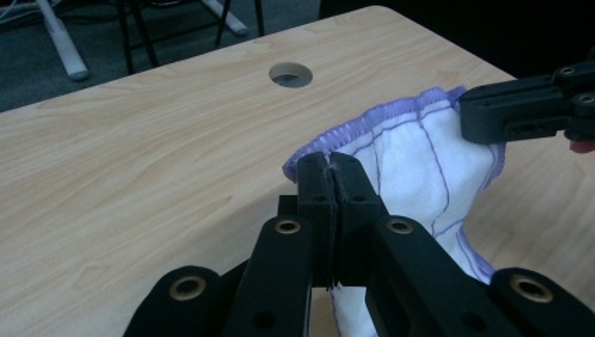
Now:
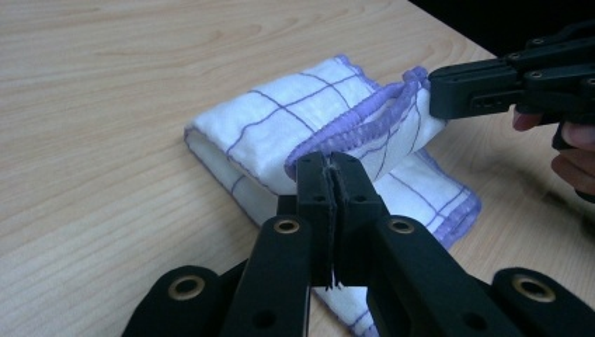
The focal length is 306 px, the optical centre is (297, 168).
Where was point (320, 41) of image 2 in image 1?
hidden
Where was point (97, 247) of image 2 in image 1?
out of view
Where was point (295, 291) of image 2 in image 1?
on the gripper
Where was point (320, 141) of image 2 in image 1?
moved
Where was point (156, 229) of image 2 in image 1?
out of view
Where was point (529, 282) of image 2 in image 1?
on the gripper
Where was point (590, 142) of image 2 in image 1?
out of view
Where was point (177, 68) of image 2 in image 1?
hidden
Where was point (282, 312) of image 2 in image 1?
on the gripper
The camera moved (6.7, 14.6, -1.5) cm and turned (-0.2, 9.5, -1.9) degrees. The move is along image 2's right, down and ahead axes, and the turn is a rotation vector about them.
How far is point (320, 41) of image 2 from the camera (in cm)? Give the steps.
In image 1: hidden, so can't triangulate
Estimated depth ≈ 29.7 cm
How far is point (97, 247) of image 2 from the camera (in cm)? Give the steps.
In image 1: out of view, so can't triangulate
Estimated depth ≈ 13.2 cm
